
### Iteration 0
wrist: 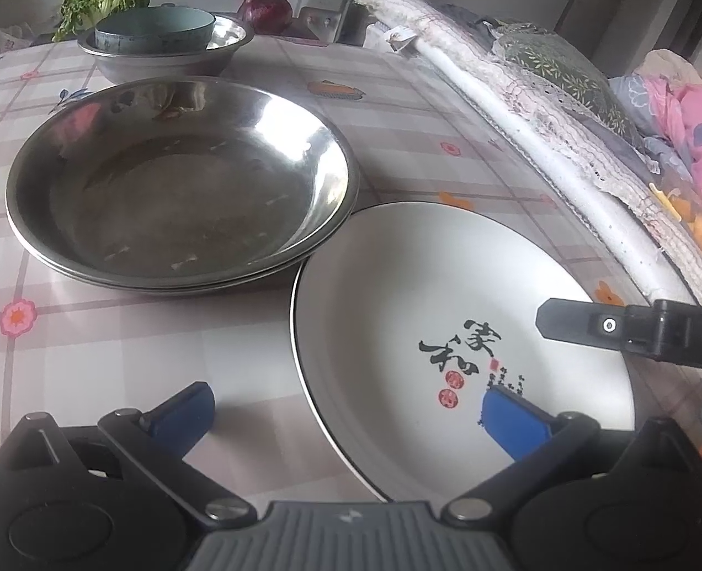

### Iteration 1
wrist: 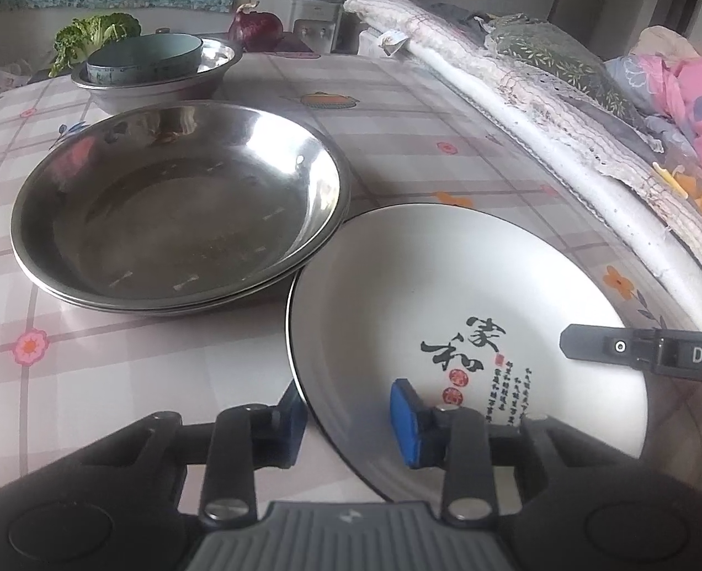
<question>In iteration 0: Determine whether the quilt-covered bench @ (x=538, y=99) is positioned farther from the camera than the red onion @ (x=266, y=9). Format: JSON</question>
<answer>{"estimate": false}</answer>
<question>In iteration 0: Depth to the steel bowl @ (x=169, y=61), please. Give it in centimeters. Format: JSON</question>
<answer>{"estimate_cm": 26}</answer>
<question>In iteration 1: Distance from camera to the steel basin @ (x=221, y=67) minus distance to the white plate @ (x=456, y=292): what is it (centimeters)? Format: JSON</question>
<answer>{"estimate_cm": 10}</answer>
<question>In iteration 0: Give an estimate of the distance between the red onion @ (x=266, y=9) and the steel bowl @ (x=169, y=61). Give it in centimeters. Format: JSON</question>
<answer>{"estimate_cm": 38}</answer>
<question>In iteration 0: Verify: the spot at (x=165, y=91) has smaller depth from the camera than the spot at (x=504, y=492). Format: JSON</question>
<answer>{"estimate": false}</answer>
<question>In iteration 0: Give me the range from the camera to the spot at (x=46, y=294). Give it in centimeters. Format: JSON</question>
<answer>{"estimate_cm": 16}</answer>
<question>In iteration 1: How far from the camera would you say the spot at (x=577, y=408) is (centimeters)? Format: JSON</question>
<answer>{"estimate_cm": 17}</answer>
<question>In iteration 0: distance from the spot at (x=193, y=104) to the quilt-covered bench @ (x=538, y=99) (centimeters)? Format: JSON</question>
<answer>{"estimate_cm": 41}</answer>
